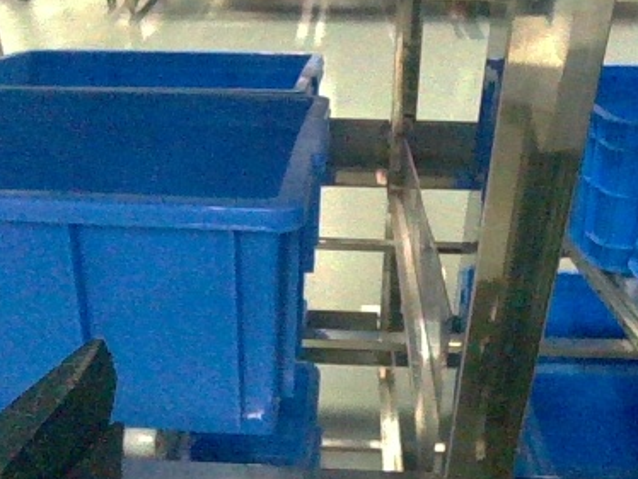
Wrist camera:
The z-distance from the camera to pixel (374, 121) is 109.3 cm.
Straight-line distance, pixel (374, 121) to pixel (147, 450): 72.6 cm.
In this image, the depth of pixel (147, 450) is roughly 48.0 cm.
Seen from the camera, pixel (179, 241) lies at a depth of 41.6 cm.
